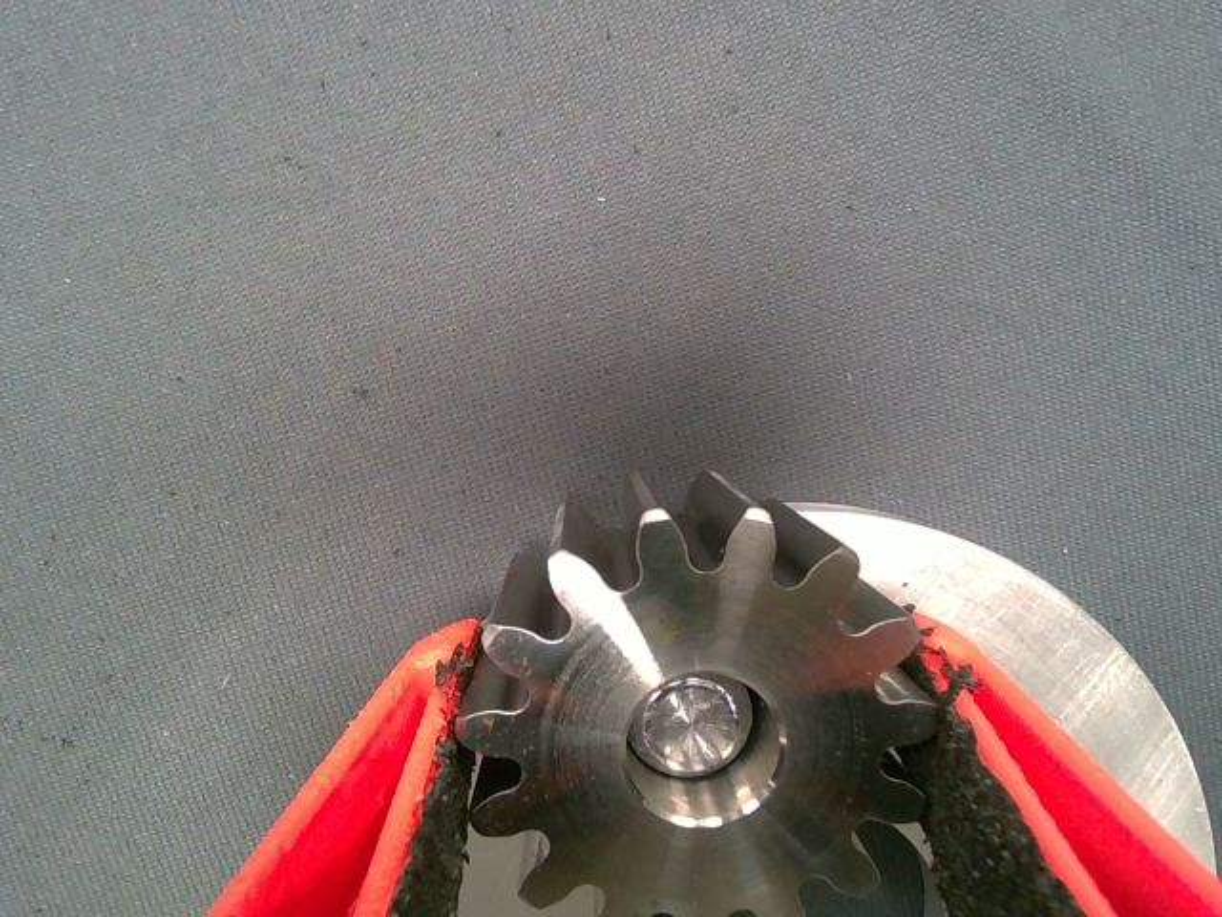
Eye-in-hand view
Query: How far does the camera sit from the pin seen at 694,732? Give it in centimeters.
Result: 7.6
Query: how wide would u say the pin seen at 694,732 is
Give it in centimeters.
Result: 1.3
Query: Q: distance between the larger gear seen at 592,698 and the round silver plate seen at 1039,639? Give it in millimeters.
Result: 74
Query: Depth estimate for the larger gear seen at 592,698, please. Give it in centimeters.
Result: 7.3
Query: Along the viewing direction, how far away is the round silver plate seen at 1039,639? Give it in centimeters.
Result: 10.8
